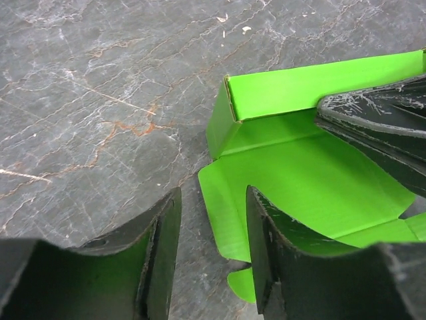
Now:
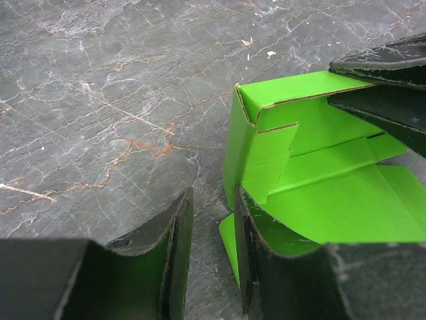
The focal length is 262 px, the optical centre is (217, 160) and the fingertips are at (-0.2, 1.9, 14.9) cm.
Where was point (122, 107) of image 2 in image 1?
[104, 92]
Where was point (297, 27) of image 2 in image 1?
[272, 0]
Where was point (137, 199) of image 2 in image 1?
[124, 175]
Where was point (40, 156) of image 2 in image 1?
[33, 142]
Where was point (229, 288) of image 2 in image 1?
[211, 248]
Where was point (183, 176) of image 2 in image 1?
[165, 152]
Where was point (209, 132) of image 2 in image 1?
[188, 110]
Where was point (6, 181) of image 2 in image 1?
[5, 166]
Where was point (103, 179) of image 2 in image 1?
[92, 160]
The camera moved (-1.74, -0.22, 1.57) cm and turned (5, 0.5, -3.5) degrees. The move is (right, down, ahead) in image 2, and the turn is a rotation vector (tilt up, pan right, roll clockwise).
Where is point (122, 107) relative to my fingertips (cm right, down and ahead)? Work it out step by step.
Same point in image 1: (104, 92)
Lens distortion: small
With the camera's turn undone = (104, 92) rotated by (-5, -0.5, 3.5) degrees = (107, 109)
Parallax in x = 107 − 122 = -15 px
Pixels from centre = 107 − 217 = -110 px
Depth = (focal length × move right − pixels from centre × move ahead) / parallax = (262 × (-1.74) − (-110) × 1.57) / (-15) = (-455.88 − (-172.7)) / (-15) = -283.18 / (-15) = 18.9 cm
Right of the camera = (x − centre x) × depth / focal length = (122 − 217) × 18.9 / 262 = -6.9 cm
Down from the camera = (y − centre y) × depth / focal length = (107 − 160) × 18.9 / 262 = -3.8 cm
From the fingertips = (right, down, depth) − fingertips = (-6.9, -3.8, 18.9) − (-0.2, 1.9, 14.9) = (-6.7, -5.7, 4.0) cm
Between the fingers? no
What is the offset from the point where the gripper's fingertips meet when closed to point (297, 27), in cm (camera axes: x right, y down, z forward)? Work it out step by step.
Same point in image 1: (272, 0)
Lens distortion: small
With the camera's turn undone = (272, 0) rotated by (-5, -0.5, 3.5) degrees = (276, 33)
Parallax in x = 276 − 297 = -21 px
Pixels from centre = 276 − 217 = 59 px
Depth = (focal length × move right − pixels from centre × move ahead) / parallax = (262 × (-1.74) − 59 × 1.57) / (-21) = (-455.88 − 92.63) / (-21) = -548.51 / (-21) = 26.1 cm
Right of the camera ≈ 8.1 cm
Down from the camera ≈ -13.4 cm
From the fingertips = (right, down, depth) − fingertips = (8.1, -13.4, 26.1) − (-0.2, 1.9, 14.9) = (8.3, -15.3, 11.2) cm
Between the fingers? no
